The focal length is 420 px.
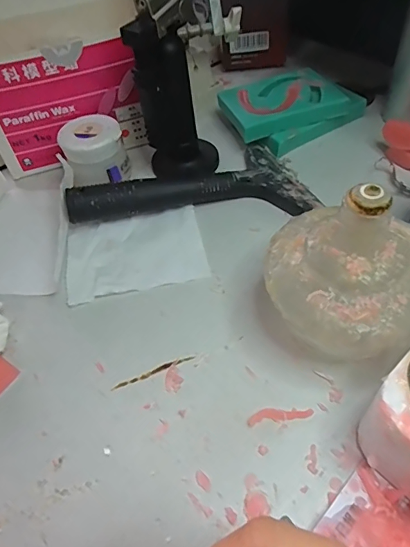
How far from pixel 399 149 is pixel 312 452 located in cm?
25.2

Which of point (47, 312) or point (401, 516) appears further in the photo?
point (47, 312)

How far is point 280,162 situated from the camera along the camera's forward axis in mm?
371

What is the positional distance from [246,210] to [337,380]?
153mm

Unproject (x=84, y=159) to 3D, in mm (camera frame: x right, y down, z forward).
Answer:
(-95, -90, 335)

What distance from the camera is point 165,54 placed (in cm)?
29.1

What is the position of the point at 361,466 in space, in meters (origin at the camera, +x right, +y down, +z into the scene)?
(0.080, 0.098, 0.215)

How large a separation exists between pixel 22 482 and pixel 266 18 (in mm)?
452

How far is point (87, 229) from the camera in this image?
337mm

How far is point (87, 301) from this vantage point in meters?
0.297

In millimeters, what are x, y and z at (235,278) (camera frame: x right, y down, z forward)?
(22, 3, 300)

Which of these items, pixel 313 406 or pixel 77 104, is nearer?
pixel 313 406

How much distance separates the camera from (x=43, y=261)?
31.7 centimetres

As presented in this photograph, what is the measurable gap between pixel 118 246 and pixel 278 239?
0.451 feet

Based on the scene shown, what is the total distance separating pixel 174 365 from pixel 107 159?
0.180 meters

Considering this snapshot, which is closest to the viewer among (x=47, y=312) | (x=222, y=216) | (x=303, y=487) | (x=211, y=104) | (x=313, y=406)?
(x=303, y=487)

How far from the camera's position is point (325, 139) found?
39.1 cm

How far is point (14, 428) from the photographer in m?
0.243

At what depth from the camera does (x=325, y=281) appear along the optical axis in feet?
0.700

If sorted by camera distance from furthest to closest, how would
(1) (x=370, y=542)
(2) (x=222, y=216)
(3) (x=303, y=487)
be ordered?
(2) (x=222, y=216) > (3) (x=303, y=487) > (1) (x=370, y=542)

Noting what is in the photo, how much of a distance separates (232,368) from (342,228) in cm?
10.8

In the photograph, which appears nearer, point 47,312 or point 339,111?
point 47,312

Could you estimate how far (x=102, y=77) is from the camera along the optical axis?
34.2 cm
